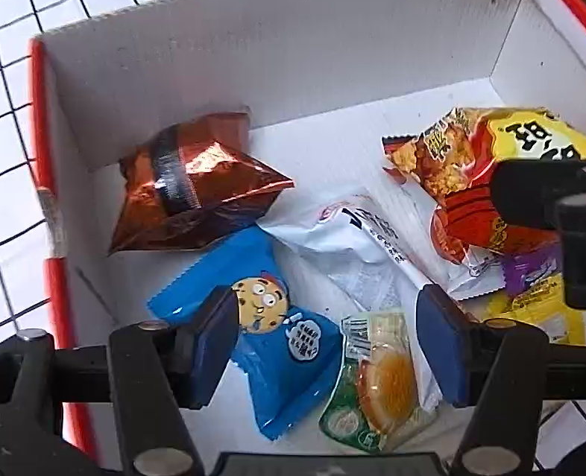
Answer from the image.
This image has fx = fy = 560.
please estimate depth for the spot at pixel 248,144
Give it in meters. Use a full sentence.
In this image, the depth of the spot at pixel 248,144 is roughly 0.305 m.

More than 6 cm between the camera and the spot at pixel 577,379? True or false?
true

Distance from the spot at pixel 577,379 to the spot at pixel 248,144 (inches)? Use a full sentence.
From the spot at pixel 248,144 to the spot at pixel 577,379 it is 9.6 in.

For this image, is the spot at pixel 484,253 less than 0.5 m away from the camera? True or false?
true

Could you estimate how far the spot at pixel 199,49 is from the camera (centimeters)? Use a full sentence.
Measured from the camera, the spot at pixel 199,49 is 25.8 cm away.

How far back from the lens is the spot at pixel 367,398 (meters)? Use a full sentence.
From the lens, the spot at pixel 367,398 is about 0.218 m away.

